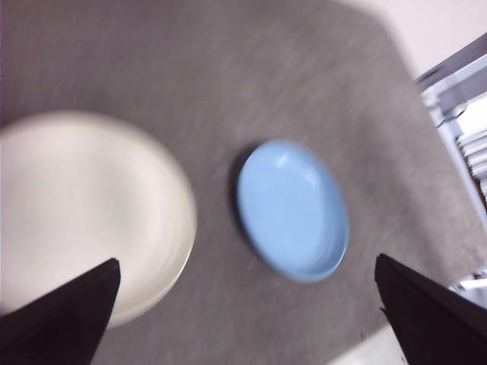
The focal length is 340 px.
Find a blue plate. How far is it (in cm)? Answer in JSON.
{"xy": [290, 201], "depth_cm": 50.5}
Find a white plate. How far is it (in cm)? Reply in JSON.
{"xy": [93, 192], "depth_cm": 34.8}
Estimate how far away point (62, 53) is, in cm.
38.1
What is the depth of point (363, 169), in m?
0.666
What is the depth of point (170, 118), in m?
0.435
